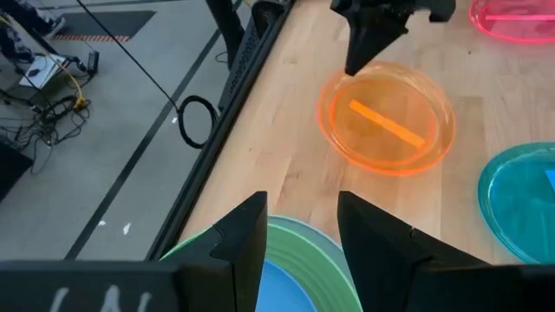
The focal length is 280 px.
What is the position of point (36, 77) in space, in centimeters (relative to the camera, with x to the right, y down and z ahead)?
(-196.5, -65.9, 224.6)

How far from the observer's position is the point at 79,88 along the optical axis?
2278mm

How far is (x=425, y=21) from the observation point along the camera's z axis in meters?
0.492

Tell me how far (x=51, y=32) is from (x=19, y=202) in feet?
7.155

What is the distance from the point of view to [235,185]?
1.275 ft

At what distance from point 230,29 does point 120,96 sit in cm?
110.6

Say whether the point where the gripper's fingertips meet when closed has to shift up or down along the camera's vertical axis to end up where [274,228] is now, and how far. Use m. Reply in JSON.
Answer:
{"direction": "down", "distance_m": 0.055}

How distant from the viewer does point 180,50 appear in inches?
90.33

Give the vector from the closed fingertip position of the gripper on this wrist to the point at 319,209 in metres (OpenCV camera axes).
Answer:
(0.038, 0.042, 0.234)

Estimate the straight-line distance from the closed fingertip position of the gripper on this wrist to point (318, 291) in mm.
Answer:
189

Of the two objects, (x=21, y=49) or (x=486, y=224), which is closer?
(x=486, y=224)

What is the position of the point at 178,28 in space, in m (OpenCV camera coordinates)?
(-0.915, -1.178, 2.511)

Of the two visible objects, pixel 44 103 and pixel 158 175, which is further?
pixel 44 103

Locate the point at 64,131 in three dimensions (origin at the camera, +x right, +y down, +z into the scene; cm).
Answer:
(-158.9, -20.5, 205.1)

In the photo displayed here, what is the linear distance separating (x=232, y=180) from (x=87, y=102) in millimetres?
2366

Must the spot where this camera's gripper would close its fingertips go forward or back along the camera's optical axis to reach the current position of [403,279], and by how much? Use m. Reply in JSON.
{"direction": "back", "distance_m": 0.047}

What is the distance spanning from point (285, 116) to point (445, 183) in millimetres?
237

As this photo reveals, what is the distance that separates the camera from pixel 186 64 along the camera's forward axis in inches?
85.19

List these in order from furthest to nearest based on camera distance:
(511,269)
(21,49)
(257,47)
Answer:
(21,49) → (257,47) → (511,269)

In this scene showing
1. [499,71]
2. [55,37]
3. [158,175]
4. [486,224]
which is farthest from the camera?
[55,37]

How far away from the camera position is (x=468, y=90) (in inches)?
15.35

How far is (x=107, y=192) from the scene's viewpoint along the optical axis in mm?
1623

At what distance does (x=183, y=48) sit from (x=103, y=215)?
1458 millimetres

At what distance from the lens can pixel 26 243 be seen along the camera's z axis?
1.548 metres

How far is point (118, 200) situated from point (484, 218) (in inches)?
67.36

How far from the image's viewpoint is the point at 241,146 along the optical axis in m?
0.426

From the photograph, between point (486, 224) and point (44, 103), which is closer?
point (486, 224)
